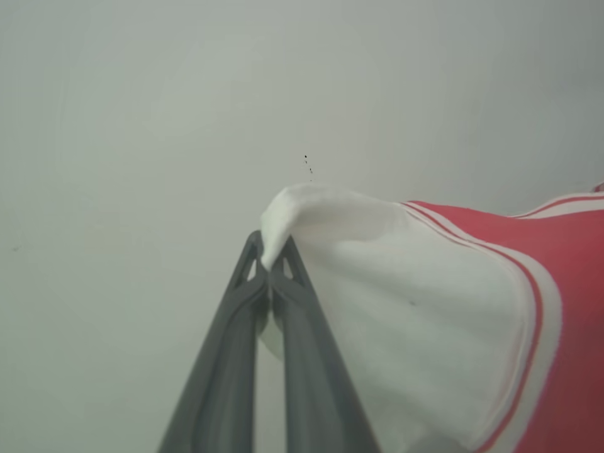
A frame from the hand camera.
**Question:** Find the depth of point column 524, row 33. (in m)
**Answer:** 0.604

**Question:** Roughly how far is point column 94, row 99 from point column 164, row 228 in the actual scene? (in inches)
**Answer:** 8.7

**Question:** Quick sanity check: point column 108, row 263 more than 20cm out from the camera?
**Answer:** Yes.

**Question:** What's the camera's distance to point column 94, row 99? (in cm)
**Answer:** 43.9

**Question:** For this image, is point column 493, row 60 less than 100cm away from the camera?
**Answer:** Yes.

